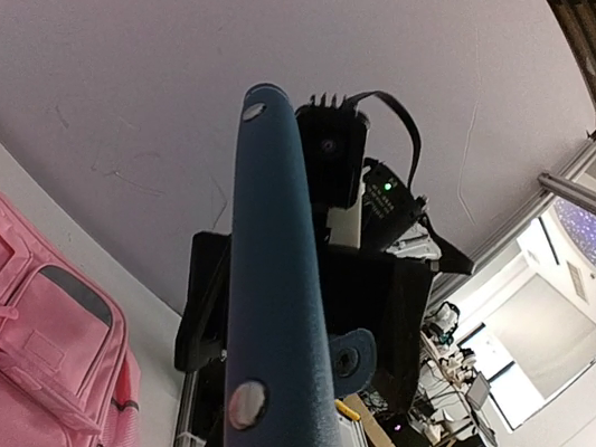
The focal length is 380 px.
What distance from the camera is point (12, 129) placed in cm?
53.7

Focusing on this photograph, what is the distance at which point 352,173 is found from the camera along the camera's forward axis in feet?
0.61

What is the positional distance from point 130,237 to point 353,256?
0.56 metres

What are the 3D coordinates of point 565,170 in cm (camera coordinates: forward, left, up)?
(71.1, -60.5, 11.3)

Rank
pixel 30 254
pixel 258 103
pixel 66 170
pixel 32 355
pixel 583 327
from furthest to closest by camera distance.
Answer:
pixel 583 327
pixel 66 170
pixel 30 254
pixel 32 355
pixel 258 103

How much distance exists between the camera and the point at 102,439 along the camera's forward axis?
320 millimetres

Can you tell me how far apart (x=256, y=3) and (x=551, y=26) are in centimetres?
58.8

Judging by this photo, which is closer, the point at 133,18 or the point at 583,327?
the point at 133,18

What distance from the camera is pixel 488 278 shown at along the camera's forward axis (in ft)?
17.29

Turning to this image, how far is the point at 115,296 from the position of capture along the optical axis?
0.56 metres

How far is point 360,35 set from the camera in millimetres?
565

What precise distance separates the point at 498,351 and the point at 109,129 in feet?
18.11

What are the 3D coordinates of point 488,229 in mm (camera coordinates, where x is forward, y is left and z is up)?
(738, -402, -15)

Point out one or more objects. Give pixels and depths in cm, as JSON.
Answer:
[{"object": "blue case", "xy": [275, 320], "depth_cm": 5.8}, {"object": "student bag", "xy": [1, 320], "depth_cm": 27.7}]

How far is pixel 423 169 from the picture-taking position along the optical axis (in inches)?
26.16

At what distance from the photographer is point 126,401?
380 mm

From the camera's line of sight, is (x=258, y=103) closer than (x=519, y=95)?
Yes

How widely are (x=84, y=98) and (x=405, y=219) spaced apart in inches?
21.90
